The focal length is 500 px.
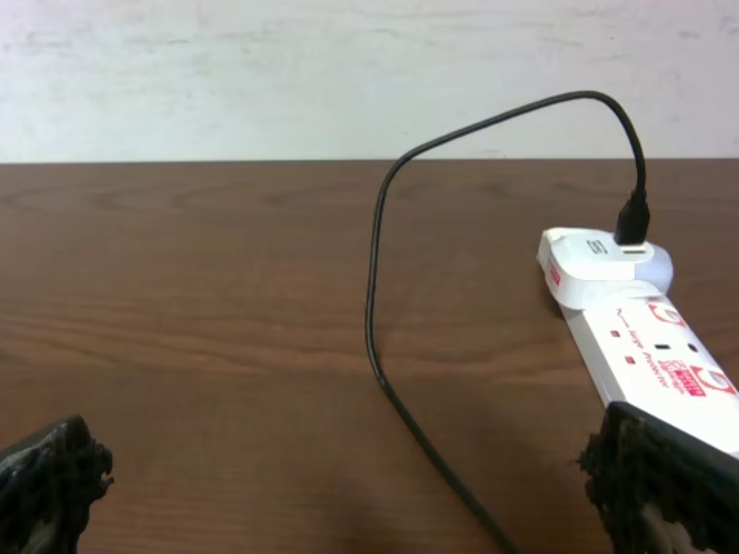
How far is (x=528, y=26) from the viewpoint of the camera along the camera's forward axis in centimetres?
52.0

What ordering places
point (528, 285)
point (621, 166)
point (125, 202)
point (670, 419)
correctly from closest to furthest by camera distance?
point (670, 419) < point (528, 285) < point (125, 202) < point (621, 166)

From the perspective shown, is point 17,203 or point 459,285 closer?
point 459,285

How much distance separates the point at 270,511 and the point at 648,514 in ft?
0.668

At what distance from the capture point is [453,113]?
0.572 m

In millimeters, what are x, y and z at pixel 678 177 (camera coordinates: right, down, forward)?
(324, -105, 546)

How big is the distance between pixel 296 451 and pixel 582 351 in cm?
19.3

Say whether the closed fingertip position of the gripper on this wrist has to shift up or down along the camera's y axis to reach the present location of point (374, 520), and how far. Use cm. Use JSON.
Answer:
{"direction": "down", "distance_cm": 8.2}

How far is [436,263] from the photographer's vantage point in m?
0.417

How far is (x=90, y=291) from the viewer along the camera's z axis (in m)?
0.393

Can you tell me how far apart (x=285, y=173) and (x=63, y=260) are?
0.833ft

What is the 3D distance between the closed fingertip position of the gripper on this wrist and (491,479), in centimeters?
19.0

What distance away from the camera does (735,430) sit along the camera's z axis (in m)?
0.256

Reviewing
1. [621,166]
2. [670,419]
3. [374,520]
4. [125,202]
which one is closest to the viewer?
[374,520]

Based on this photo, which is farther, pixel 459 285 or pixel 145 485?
pixel 459 285

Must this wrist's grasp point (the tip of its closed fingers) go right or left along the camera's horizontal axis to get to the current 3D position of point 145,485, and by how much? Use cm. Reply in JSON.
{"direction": "left", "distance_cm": 11.0}

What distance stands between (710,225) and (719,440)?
0.283 m

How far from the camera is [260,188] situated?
1.782 ft

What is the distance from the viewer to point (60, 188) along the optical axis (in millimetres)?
561

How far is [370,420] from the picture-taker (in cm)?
28.6

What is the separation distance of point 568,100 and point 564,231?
0.925 feet

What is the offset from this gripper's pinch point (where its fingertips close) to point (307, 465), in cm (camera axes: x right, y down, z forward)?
(-2.6, 6.5, 16.8)

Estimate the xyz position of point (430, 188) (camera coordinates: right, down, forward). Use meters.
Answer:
(0.063, -0.093, 0.533)

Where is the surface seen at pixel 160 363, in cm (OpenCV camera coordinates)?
(-14.0, 5.8, 32.5)

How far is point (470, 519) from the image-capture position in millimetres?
241

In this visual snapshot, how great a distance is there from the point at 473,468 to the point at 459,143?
0.422m
